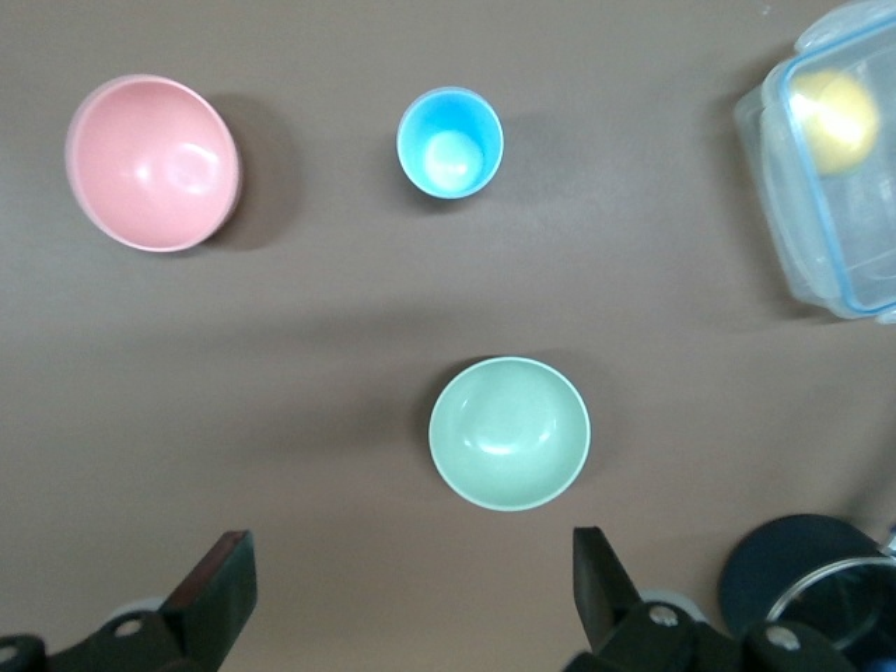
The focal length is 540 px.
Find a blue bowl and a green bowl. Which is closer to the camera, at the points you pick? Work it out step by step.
Blue bowl: pixel (450, 129), depth: about 45.4 cm
Green bowl: pixel (508, 423), depth: about 50.3 cm
Comparison: 45.4 < 50.3
Closer: blue bowl
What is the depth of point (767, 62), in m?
0.445
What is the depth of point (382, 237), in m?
0.479
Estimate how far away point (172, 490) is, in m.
0.526
